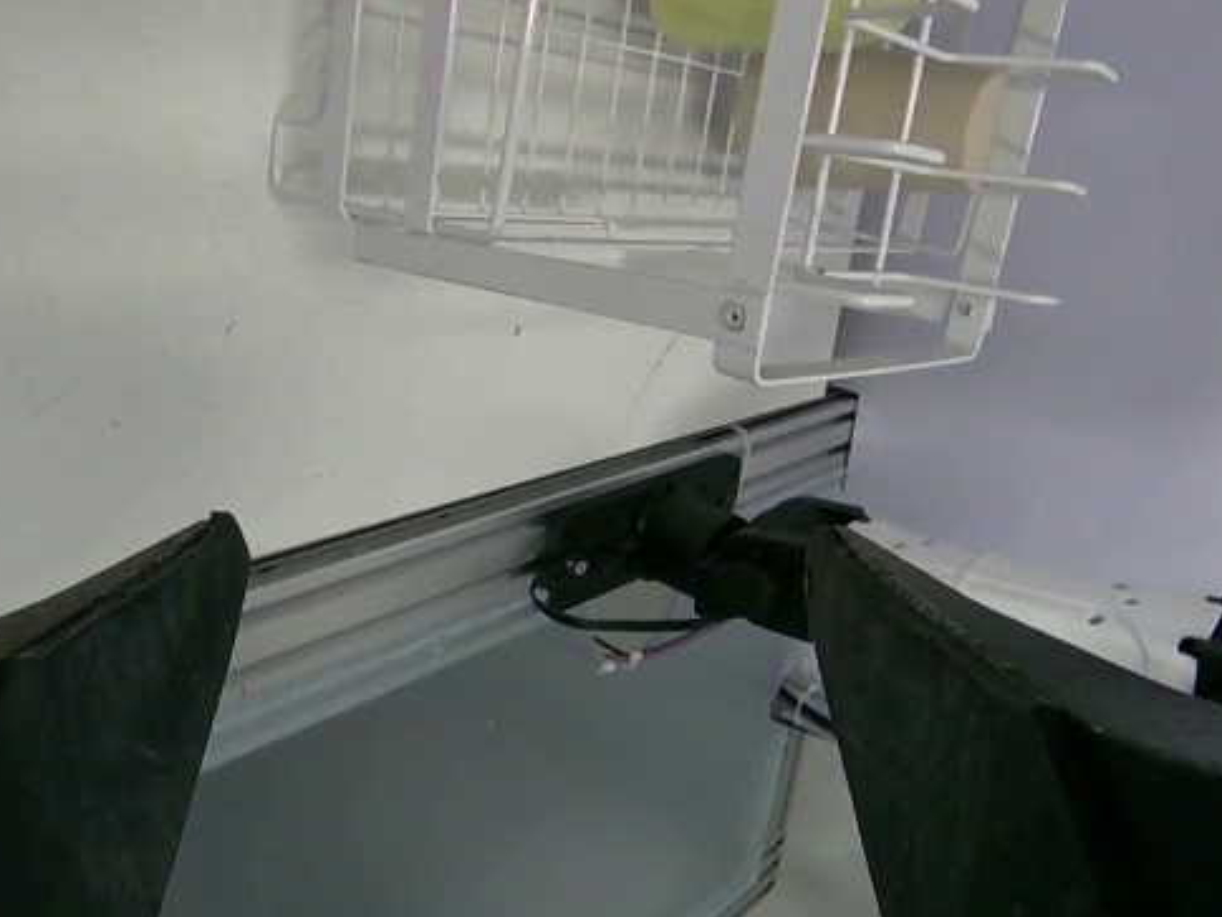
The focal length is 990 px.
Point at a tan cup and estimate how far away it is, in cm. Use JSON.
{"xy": [960, 99], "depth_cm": 48.4}
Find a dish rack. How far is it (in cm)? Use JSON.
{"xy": [612, 140], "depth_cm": 55.5}
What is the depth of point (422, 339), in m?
0.499
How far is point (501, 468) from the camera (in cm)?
57.1
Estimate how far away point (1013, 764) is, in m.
0.082
